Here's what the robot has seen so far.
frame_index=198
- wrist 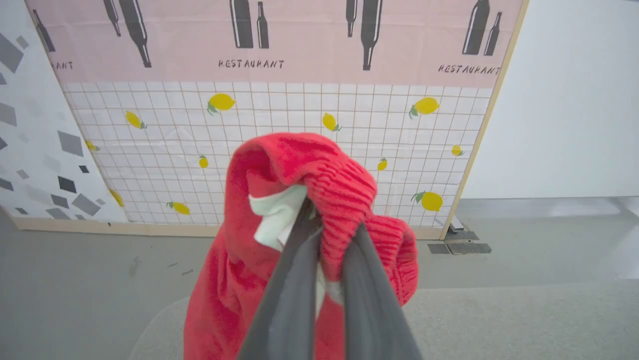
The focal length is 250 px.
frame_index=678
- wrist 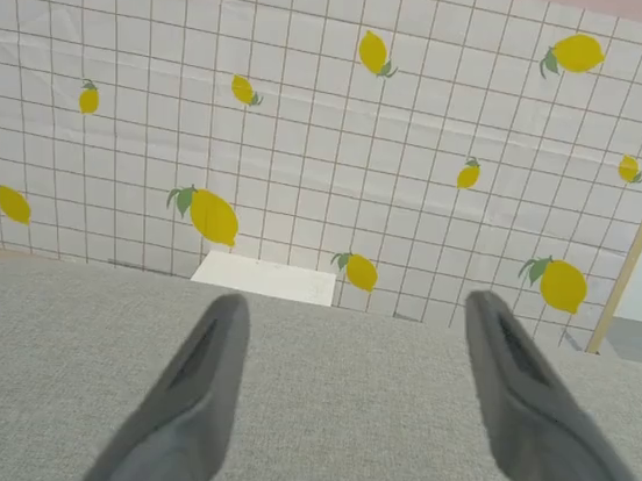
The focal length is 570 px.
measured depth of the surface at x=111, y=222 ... 0.979 m.
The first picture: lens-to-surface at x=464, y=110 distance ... 0.721 m.
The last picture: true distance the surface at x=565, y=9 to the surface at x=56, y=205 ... 0.842 m.
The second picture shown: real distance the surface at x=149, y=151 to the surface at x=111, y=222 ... 0.150 m.
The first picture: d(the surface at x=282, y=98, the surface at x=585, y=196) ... 1.489 m.
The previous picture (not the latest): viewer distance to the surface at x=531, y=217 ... 1.097 m.
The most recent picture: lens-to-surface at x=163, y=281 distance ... 0.461 m.
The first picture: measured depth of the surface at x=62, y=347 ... 0.662 m.
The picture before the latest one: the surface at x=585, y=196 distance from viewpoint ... 1.117 m.
